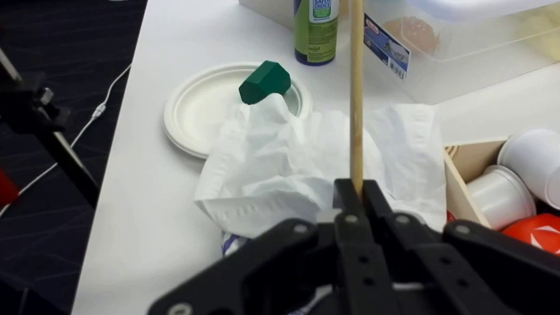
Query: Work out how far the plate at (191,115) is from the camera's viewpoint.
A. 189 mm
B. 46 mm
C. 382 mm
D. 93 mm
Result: C.
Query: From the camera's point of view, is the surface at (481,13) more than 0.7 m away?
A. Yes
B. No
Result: B.
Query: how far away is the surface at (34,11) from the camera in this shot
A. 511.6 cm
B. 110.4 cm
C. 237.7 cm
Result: C.
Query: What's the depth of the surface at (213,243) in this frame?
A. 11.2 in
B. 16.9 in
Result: A.
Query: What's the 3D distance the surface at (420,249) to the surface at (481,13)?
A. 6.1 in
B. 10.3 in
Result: B.
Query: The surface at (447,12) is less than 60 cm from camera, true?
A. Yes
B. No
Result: A.
